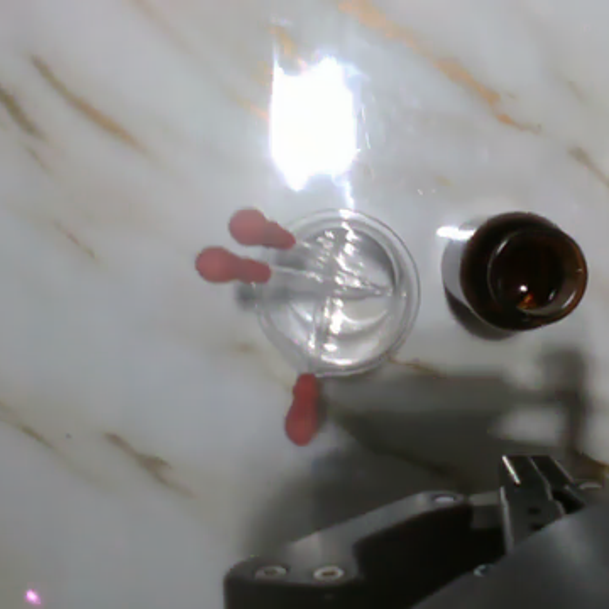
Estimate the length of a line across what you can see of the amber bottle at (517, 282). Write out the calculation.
Actual span ≈ 5.4 cm
Edge pixels: (497, 215), (531, 328)
Span in the image = √((531 − 497)² + (328 − 215)²) = 118 px
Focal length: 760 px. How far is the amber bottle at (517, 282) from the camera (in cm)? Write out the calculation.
Depth = focal length × actual span / span in the image = 760 × 5.4 / 118 = 34.8 cm
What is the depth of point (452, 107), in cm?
41.4
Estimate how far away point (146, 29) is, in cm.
39.6
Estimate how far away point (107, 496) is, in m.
0.417
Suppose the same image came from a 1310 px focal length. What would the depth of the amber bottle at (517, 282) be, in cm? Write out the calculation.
Depth = focal length × actual span / span in the image = 1310 × 5.4 / 118 = 59.9 cm
